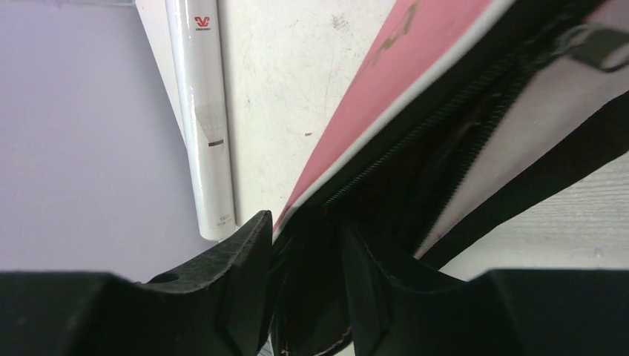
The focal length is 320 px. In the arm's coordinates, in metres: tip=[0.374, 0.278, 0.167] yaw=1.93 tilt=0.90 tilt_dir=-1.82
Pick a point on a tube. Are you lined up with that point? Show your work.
Tube: at (193, 18)
Where the gripper would land, going straight down: (458, 143)
Offset right in the picture ≈ -0.345 m
Offset up in the picture ≈ 0.101 m
Picture right, in the arm's axes = (cos(yaw), sin(yaw)) = (cos(1.93), sin(1.93)) = (-0.352, 0.936)
Picture up, in the arm's axes = (-sin(yaw), cos(yaw)) = (-0.936, -0.352)
Move = offset right × picture right + offset up × picture up = -0.345 × (-0.352, 0.936) + 0.101 × (-0.936, -0.352) = (0.027, -0.358) m
Goal = tip + move = (0.374, 0.278) + (0.027, -0.358) = (0.401, -0.080) m
Length of the move = √(0.027² + (-0.358)²) = 0.359 m
Lined up (within 0.02 m)? 0.359 ≥ 0.02, so no
